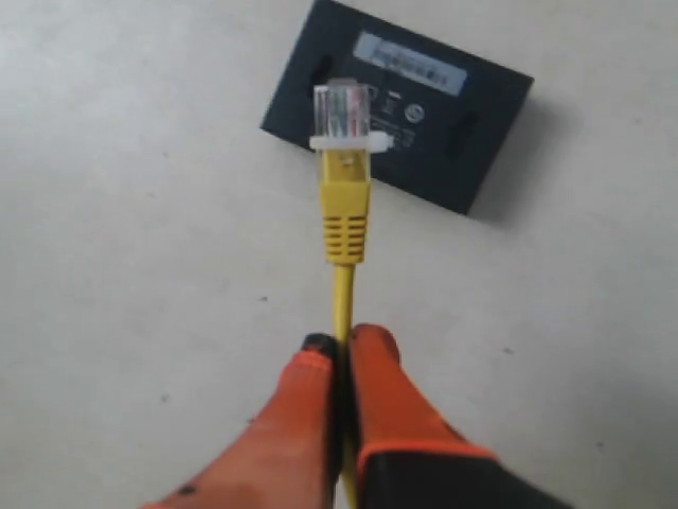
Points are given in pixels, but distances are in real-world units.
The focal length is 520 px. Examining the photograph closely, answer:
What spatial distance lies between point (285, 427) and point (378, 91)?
0.438 feet

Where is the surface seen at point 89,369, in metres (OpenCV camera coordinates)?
(-0.108, 0.059, 0.229)

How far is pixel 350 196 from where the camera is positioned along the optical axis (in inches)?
4.27

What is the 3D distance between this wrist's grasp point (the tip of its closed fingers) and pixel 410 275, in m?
0.094

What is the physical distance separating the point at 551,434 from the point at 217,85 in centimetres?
19.2

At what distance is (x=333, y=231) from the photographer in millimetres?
110

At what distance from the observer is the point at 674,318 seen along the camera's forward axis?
0.197 m

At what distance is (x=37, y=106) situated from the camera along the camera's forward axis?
22.6 centimetres

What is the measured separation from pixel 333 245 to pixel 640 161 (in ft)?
0.474

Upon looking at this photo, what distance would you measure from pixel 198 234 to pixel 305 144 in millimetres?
63

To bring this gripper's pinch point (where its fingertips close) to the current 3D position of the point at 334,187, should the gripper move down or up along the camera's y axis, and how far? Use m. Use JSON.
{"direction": "up", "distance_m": 0.043}

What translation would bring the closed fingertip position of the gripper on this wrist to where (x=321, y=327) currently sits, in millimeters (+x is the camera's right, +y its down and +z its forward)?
(-8, 5, 94)

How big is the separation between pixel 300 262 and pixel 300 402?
13.0 centimetres

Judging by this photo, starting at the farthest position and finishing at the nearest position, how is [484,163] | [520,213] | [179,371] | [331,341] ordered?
[179,371]
[520,213]
[484,163]
[331,341]

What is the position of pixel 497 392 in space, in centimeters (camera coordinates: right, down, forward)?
(6.3, 6.3, 20.7)

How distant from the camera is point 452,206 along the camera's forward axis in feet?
0.602

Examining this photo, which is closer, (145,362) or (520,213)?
(520,213)

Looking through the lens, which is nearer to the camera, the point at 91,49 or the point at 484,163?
the point at 484,163

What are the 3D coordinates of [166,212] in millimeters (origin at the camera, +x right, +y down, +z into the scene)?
(-72, -9, 220)

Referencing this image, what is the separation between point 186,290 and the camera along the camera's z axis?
221 millimetres

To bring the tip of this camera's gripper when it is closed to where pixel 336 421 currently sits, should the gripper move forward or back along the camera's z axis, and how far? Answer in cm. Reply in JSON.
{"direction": "back", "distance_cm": 1.8}

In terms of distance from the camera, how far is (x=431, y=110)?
18.1 cm

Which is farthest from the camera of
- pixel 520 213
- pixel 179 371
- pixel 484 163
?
pixel 179 371

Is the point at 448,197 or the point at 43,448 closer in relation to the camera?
the point at 448,197

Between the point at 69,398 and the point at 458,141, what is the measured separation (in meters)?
0.196

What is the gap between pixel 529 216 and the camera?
20.2cm

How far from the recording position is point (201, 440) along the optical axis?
22.3 cm
